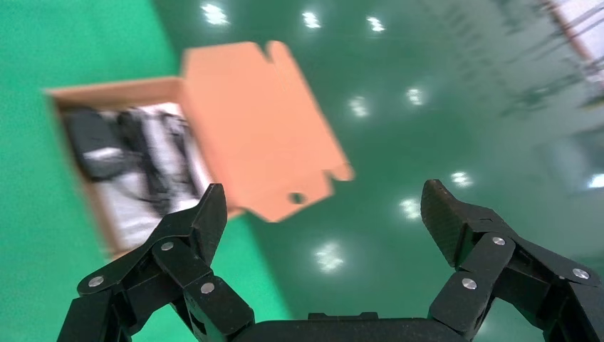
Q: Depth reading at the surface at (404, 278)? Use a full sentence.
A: Measured from the camera, the surface at (404, 278) is 655 millimeters away.
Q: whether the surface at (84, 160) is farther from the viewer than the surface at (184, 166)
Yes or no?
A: no
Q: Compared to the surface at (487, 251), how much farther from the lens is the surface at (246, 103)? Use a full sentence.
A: The front-to-back separation from the surface at (487, 251) back to the surface at (246, 103) is 458 millimeters.
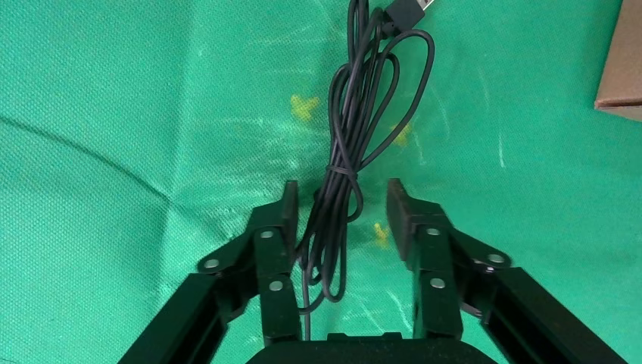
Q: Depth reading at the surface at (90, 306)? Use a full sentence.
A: Measured from the camera, the surface at (90, 306) is 152 millimeters away.
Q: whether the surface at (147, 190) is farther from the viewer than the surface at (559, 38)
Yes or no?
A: no
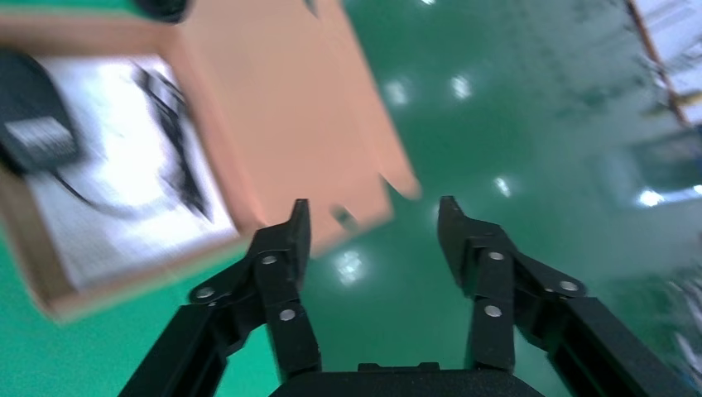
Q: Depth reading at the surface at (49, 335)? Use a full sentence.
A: Measured from the camera, the surface at (49, 335) is 283 millimeters away.
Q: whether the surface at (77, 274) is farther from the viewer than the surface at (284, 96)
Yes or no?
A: no
